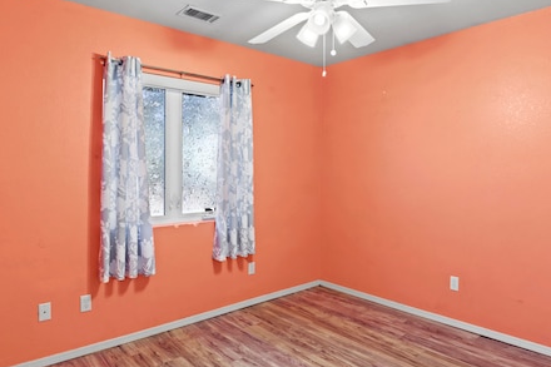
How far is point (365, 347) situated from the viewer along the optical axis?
2.87 metres

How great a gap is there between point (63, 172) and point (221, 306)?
1.79 metres

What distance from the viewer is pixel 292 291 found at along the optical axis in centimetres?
411

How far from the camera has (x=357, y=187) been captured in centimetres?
397

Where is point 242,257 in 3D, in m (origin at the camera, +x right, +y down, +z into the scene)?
(-0.32, 0.72, 3.69)

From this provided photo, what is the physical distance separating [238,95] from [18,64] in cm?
167

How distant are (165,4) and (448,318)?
3404 mm

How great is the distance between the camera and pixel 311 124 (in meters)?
4.24

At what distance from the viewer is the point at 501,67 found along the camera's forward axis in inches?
112

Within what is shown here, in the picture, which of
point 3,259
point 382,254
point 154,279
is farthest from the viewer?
point 382,254

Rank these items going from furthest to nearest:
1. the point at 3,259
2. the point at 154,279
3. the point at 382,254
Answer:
the point at 382,254 > the point at 154,279 > the point at 3,259

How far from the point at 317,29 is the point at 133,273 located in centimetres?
219

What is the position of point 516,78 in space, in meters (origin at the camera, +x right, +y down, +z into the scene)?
(1.84, -0.80, 2.77)

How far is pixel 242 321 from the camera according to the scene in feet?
11.1

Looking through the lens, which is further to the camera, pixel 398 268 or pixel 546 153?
pixel 398 268

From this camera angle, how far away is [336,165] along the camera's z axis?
4.20 metres

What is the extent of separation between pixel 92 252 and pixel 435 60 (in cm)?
322

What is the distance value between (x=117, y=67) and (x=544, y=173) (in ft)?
10.7

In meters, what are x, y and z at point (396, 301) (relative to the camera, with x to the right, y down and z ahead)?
(1.18, 1.14, 3.63)

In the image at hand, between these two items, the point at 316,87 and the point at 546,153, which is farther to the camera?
the point at 316,87

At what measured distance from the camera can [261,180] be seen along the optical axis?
3818mm

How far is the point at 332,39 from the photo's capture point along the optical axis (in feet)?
10.4

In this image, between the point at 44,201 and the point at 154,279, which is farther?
the point at 154,279
